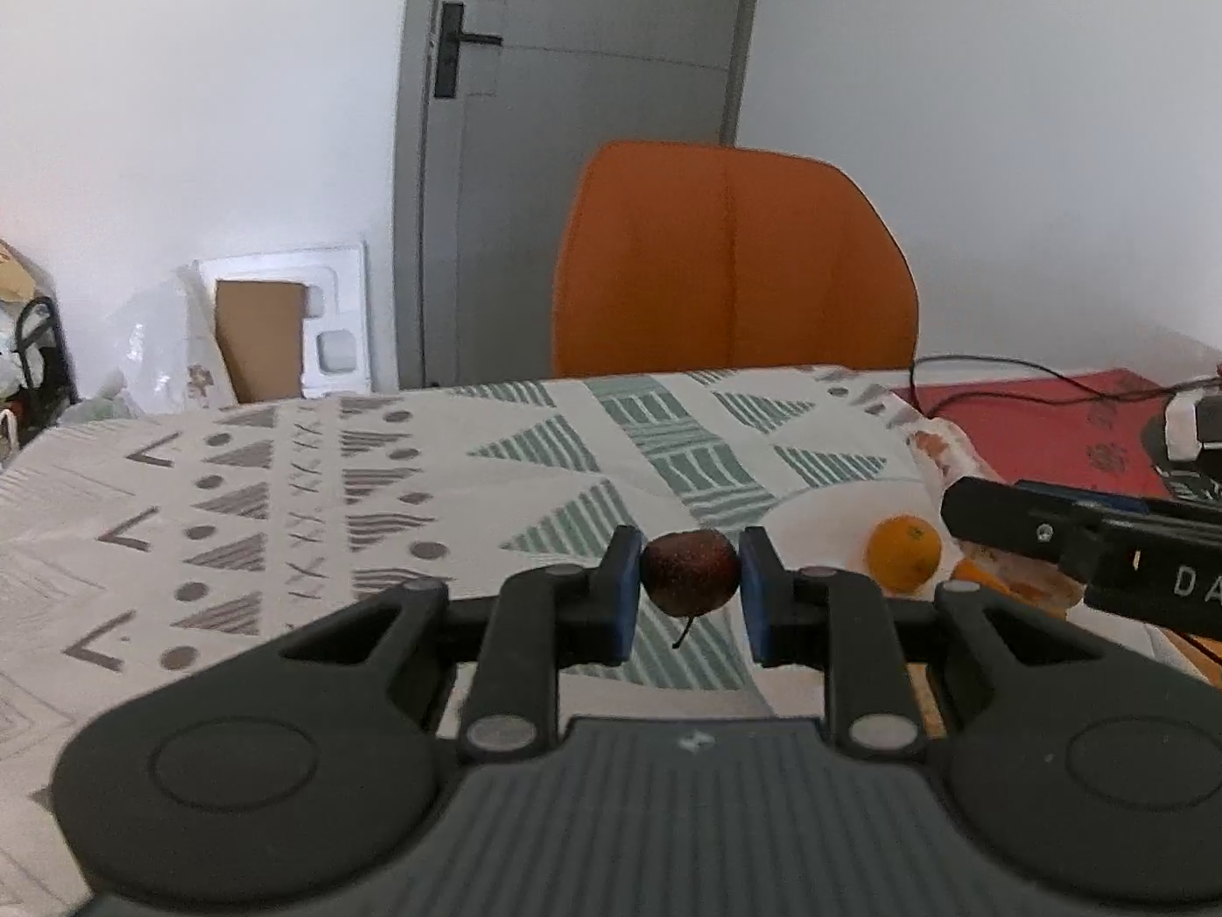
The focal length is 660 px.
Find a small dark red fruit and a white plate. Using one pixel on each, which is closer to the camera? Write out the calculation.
Small dark red fruit: at (687, 573), depth ≈ 13.1 cm
White plate: at (824, 513), depth ≈ 31.2 cm
Depths: 13.1 < 31.2
Closer: small dark red fruit
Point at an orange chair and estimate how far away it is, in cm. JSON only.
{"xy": [734, 258], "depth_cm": 78.6}
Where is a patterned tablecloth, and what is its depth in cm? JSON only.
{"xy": [290, 504], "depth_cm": 30.0}
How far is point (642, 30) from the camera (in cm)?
145.9
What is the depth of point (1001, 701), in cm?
6.1
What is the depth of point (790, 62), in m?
1.42
